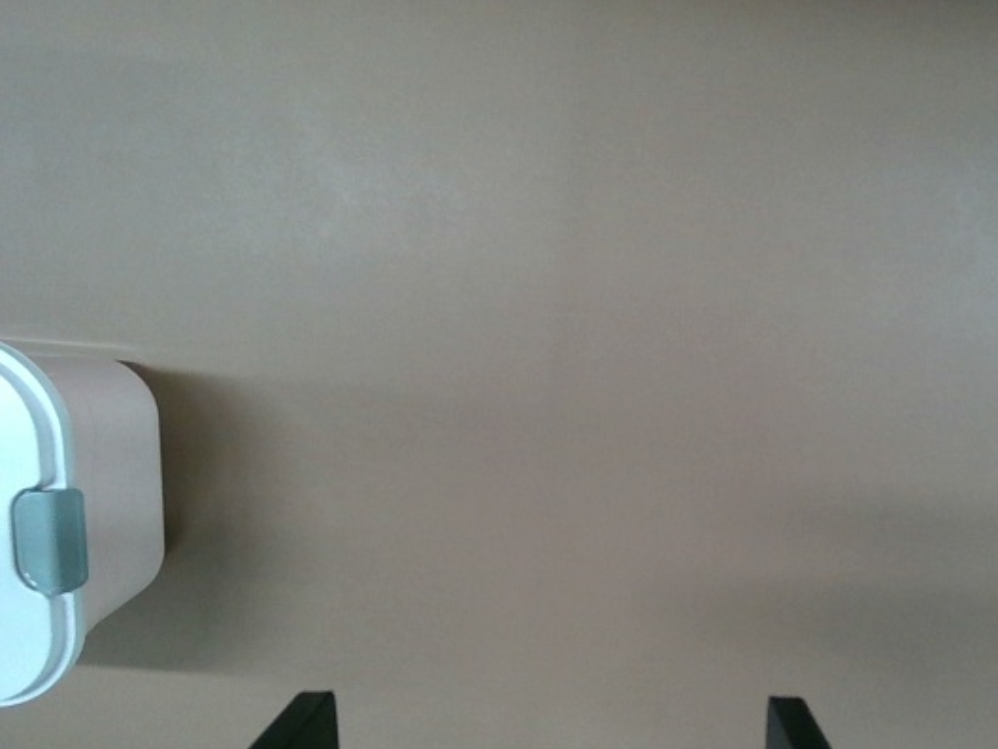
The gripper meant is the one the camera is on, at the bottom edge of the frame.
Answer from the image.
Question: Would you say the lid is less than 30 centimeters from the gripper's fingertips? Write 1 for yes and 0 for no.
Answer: 0

